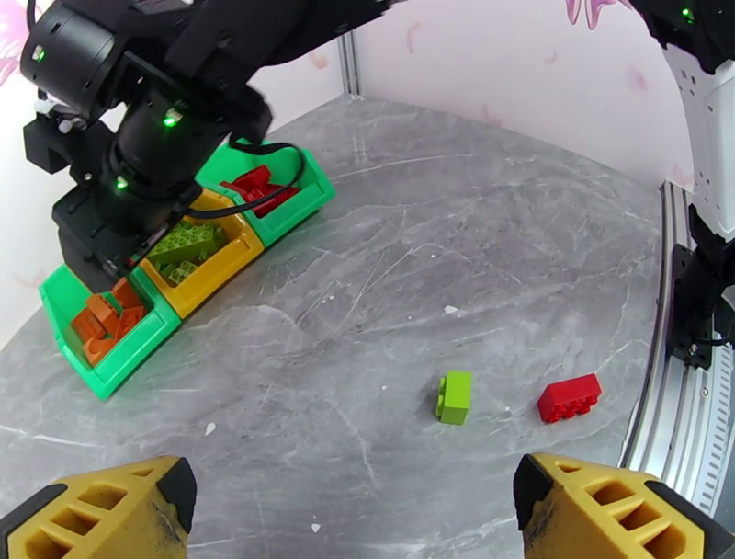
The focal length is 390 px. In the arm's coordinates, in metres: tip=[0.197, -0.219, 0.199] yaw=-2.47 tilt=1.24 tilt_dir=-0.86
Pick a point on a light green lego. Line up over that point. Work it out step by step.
Light green lego: at (453, 404)
Going straight down, the gripper lands at: (384, 543)
Gap right in the picture ~ 0.056 m
Gap up in the picture ~ 0.097 m
Picture right, in the arm's axes = (cos(yaw), sin(yaw)) = (cos(-2.47), sin(-2.47)) = (-0.783, -0.622)
Picture up, in the arm's axes = (-sin(yaw), cos(yaw)) = (0.622, -0.783)
Move = gap right * picture right + gap up * picture up = 0.056 * (-0.783, -0.622) + 0.097 * (0.622, -0.783) = (0.016, -0.111) m
Target = tip + move = (0.197, -0.219) + (0.016, -0.111) = (0.213, -0.330) m
Length of the move = sqrt(0.016**2 + (-0.111)**2) = 0.112 m
Lined up before the move (within 0.02 m)? 0.112 >= 0.02, so no
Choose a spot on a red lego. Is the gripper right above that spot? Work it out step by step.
Red lego: at (565, 398)
Going straight down, the gripper lands at: (384, 543)
Gap right in the picture ~ 0.147 m
Gap up in the picture ~ 0.088 m
Picture right, in the arm's axes = (cos(yaw), sin(yaw)) = (cos(-2.47), sin(-2.47)) = (-0.783, -0.622)
Picture up, in the arm's axes = (-sin(yaw), cos(yaw)) = (0.622, -0.783)
Move = gap right * picture right + gap up * picture up = 0.147 * (-0.783, -0.622) + 0.088 * (0.622, -0.783) = (-0.060, -0.160) m
Target = tip + move = (0.197, -0.219) + (-0.060, -0.160) = (0.137, -0.379) m
Length of the move = sqrt((-0.060)**2 + (-0.160)**2) = 0.171 m
Lined up (within 0.02 m)? 0.171 >= 0.02, so no
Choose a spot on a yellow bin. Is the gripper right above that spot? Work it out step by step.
Yellow bin: at (243, 247)
Going straight down, the gripper lands at: (384, 543)
Gap right in the picture ~ -0.136 m
Gap up in the picture ~ 0.282 m
Picture right, in the arm's axes = (cos(yaw), sin(yaw)) = (cos(-2.47), sin(-2.47)) = (-0.783, -0.622)
Picture up, in the arm's axes = (-sin(yaw), cos(yaw)) = (0.622, -0.783)
Move = gap right * picture right + gap up * picture up = -0.136 * (-0.783, -0.622) + 0.282 * (0.622, -0.783) = (0.282, -0.136) m
Target = tip + move = (0.197, -0.219) + (0.282, -0.136) = (0.479, -0.355) m
Length of the move = sqrt(0.282**2 + (-0.136)**2) = 0.313 m
Lined up (within 0.02 m)? 0.313 >= 0.02, so no
